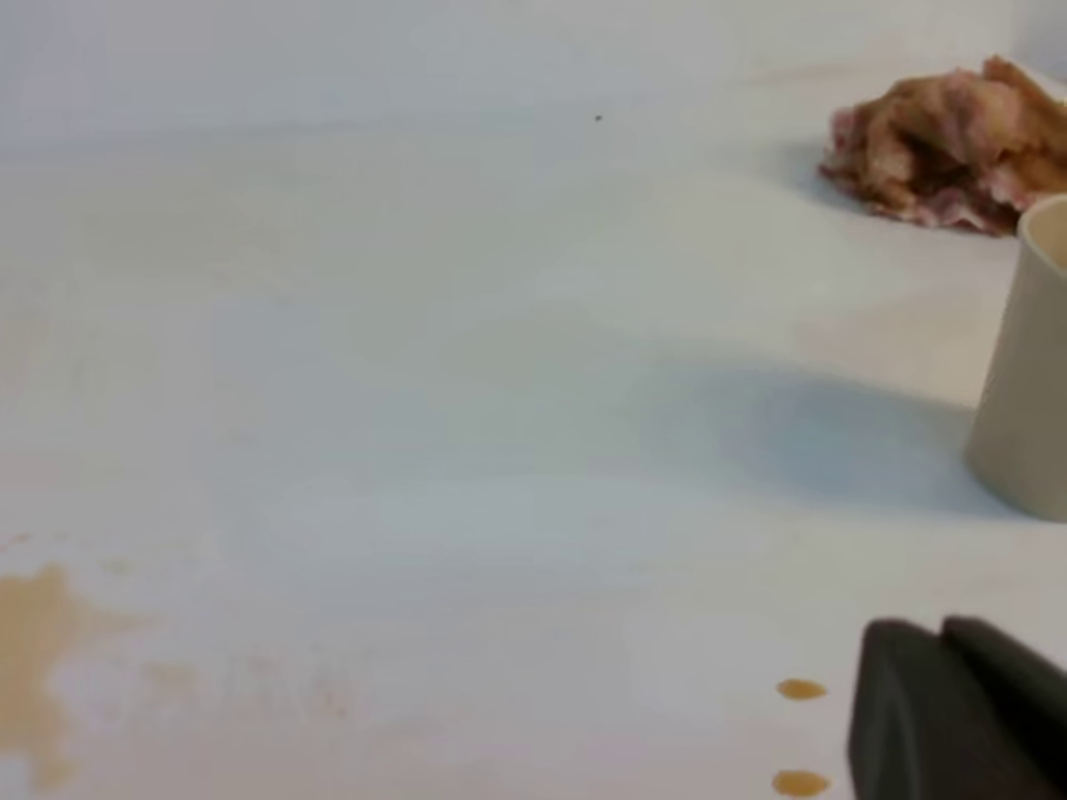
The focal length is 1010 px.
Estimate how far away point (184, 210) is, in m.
0.483
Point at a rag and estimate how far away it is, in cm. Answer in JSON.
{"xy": [951, 147], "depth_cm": 49.6}
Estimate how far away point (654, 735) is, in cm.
28.3
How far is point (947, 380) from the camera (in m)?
0.413
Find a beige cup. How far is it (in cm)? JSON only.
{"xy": [1031, 359], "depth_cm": 32.9}
